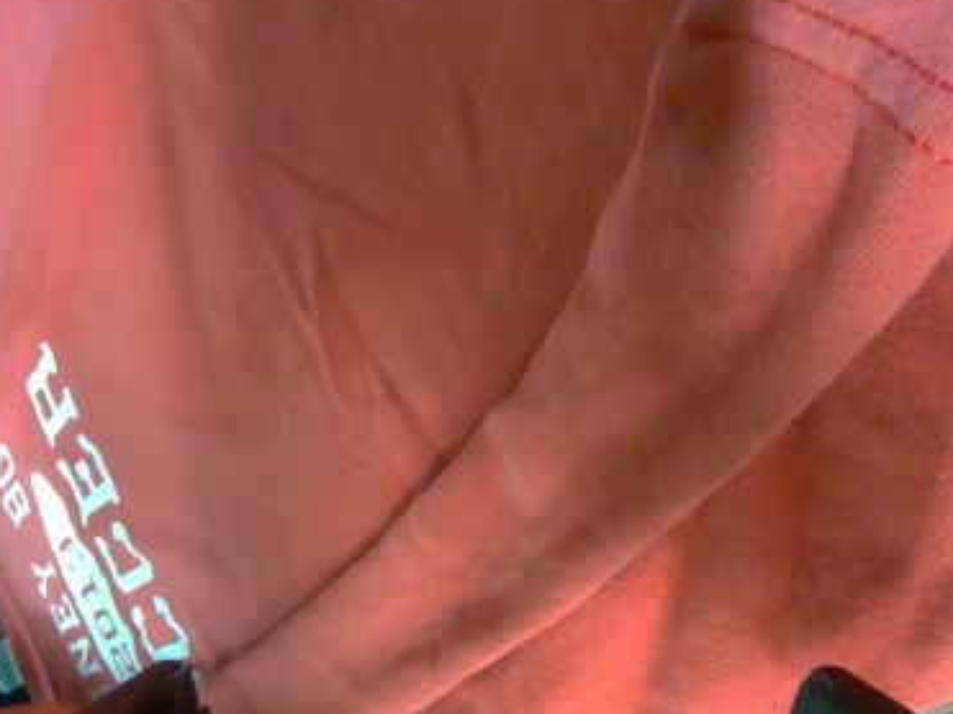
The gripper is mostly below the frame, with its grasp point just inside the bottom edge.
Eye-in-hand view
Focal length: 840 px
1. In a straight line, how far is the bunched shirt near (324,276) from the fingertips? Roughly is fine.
140 millimeters.
